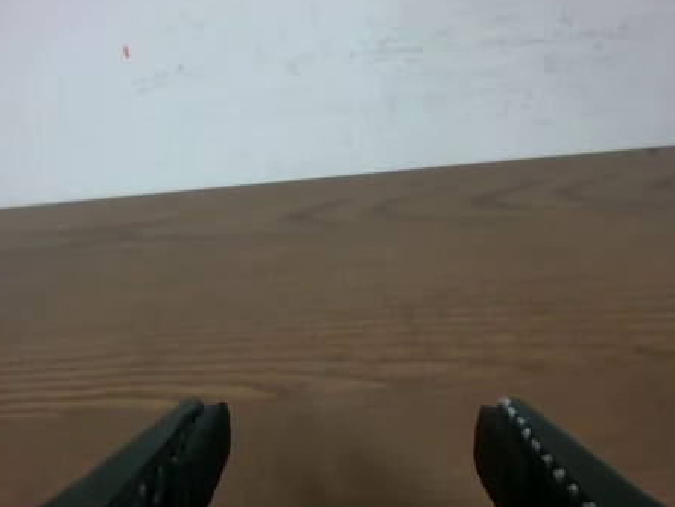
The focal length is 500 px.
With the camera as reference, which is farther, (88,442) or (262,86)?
(262,86)

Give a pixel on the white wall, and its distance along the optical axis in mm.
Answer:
(394, 70), 558 mm

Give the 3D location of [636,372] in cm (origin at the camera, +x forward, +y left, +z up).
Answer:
(30.0, -18.7, -7.4)

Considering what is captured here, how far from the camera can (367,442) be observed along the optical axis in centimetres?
27.9

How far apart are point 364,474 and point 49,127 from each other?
0.539 metres

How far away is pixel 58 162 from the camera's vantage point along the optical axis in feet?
1.970

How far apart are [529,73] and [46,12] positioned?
53.0 centimetres

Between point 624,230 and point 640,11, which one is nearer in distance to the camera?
point 624,230

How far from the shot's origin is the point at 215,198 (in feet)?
1.907

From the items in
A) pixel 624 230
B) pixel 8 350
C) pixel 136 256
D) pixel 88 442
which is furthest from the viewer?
pixel 136 256

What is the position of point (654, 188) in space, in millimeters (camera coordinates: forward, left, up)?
(496, -328, 68)

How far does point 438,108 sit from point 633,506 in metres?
0.568

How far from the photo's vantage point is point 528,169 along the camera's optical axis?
562mm

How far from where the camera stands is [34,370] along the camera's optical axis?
359mm

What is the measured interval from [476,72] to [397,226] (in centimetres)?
22.3

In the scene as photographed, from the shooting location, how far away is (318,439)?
0.285 meters

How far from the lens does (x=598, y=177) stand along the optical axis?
529 millimetres

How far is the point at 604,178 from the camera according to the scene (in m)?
0.524
